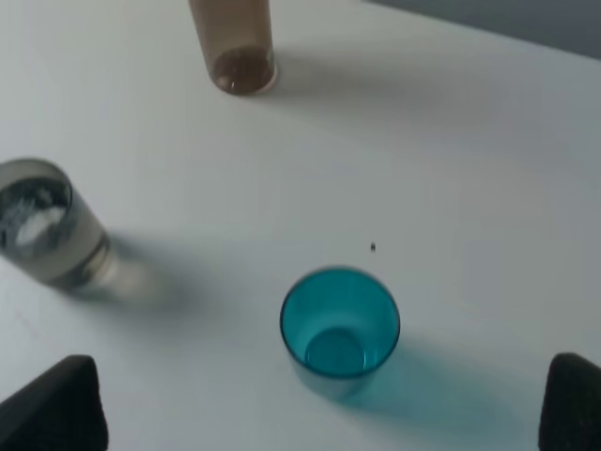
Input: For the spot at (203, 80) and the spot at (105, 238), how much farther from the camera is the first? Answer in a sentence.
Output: The spot at (203, 80) sits deeper in the scene than the spot at (105, 238), by 9.8 cm.
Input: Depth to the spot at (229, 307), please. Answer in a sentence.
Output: In camera coordinates, the spot at (229, 307) has a depth of 42.3 cm.
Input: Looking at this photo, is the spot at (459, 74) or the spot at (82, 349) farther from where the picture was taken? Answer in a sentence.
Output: Between the spot at (459, 74) and the spot at (82, 349), the object deeper in the scene is the spot at (459, 74).
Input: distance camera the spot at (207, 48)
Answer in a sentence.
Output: The picture puts the spot at (207, 48) at a depth of 48.1 cm.
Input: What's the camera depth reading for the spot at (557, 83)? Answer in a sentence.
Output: Relative to the camera, the spot at (557, 83) sits at a depth of 53.1 cm.
